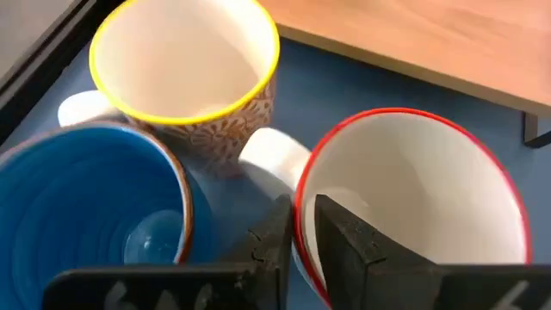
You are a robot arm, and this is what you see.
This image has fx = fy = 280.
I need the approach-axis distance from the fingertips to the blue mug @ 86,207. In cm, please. about 2.4 cm
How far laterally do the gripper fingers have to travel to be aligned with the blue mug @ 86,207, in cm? left: 10.6 cm
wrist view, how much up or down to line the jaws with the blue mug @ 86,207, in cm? down: 1.5 cm
